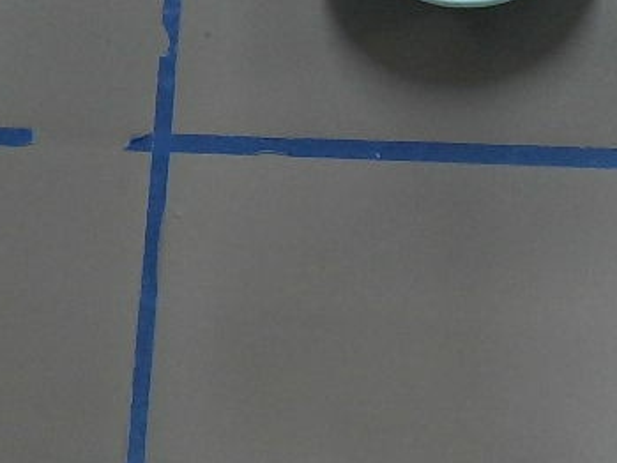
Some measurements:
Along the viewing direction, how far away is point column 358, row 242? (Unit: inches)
16.0in

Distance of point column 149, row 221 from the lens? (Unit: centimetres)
42.9cm

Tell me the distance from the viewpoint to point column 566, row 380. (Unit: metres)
0.382m

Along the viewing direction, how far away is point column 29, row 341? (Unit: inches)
17.4in

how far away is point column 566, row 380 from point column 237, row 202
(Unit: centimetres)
18.3cm

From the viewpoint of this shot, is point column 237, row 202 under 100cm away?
yes

